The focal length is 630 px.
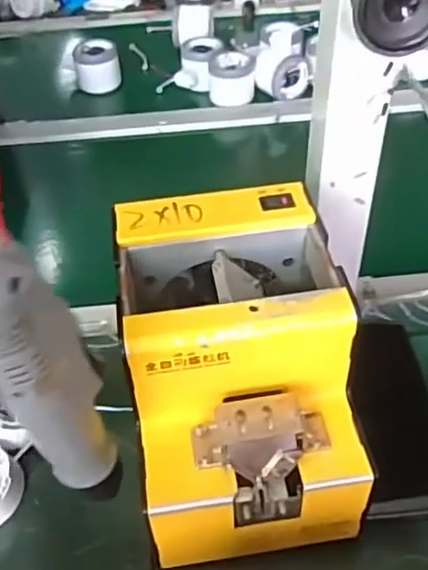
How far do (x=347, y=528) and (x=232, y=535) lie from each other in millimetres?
68

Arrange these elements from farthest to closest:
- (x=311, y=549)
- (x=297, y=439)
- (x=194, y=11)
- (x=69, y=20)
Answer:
(x=69, y=20) → (x=194, y=11) → (x=311, y=549) → (x=297, y=439)

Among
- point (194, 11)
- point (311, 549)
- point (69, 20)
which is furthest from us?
point (69, 20)

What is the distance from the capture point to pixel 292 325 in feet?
1.057

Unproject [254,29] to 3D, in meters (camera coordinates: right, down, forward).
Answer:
(0.066, -0.413, 1.028)

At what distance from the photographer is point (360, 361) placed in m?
0.498

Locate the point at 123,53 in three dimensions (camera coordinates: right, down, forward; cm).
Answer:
(-13.4, -34.1, 93.7)

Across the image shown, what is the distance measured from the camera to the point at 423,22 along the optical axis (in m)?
0.336

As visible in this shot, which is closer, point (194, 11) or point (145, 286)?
point (145, 286)

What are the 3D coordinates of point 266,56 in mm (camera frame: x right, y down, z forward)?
(67, -291, 810)

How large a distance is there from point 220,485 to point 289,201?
0.177 meters

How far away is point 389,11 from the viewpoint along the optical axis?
336 mm

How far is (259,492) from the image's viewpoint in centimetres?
33.4

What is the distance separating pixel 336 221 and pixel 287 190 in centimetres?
6.9

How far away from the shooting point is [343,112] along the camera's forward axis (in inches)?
15.71

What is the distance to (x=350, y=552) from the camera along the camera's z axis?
0.375m

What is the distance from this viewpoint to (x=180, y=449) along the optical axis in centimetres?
35.5

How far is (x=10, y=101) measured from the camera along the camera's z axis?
3.833ft

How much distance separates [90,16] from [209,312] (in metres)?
0.865

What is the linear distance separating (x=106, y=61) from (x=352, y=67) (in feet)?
1.776

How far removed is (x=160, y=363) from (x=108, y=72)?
24.63 inches

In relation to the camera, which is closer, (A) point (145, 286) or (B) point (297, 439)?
(B) point (297, 439)
